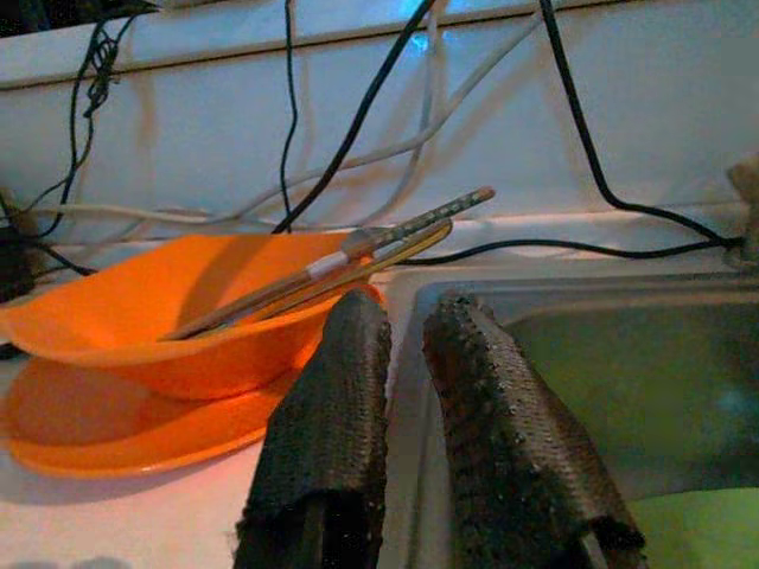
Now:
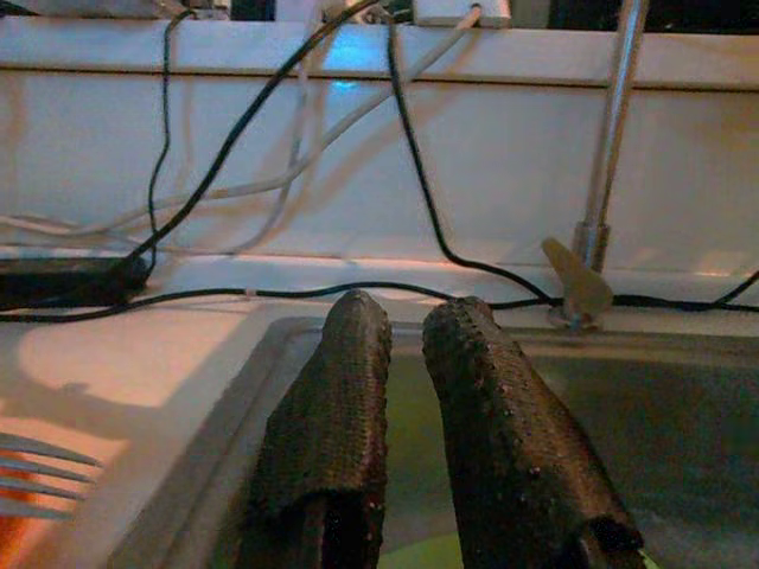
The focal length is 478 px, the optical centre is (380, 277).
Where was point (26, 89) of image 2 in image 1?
[155, 85]
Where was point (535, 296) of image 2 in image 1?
[706, 239]
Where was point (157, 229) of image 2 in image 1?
[290, 209]
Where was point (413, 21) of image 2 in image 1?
out of view
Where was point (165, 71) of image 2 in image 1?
[288, 45]
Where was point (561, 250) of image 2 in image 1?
[752, 179]
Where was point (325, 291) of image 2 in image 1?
[462, 254]
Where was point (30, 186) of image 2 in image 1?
[167, 181]
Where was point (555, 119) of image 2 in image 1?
[726, 27]
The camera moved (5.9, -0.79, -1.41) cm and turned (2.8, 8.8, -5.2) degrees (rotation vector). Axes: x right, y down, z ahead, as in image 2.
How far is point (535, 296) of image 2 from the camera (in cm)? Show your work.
Same point in image 1: (706, 239)
Lens distortion: small
Corrected for the turn = (706, 239) rotated by (-2.8, -8.8, 5.2) degrees = (609, 289)
Parallax in x = 609 - 535 = 74 px
Pixels from centre = 609 - 380 = 229 px
Depth = (focal length * move right - pixels from centre * move ahead) / parallax = (478 * 5.9 - 229 * (-1.41)) / 74 = (2820.2 - (-322.89)) / 74 = 3143.09 / 74 = 42.5 cm
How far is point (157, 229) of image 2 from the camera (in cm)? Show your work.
Same point in image 1: (290, 209)
Lens distortion: small
Corrected for the turn = (290, 209) rotated by (-2.8, -8.8, 5.2) degrees = (218, 219)
Parallax in x = 218 - 157 = 61 px
Pixels from centre = 218 - 380 = -162 px
Depth = (focal length * move right - pixels from centre * move ahead) / parallax = (478 * 5.9 - (-162) * (-1.41)) / 61 = (2820.2 - 228.42) / 61 = 2591.78 / 61 = 42.5 cm
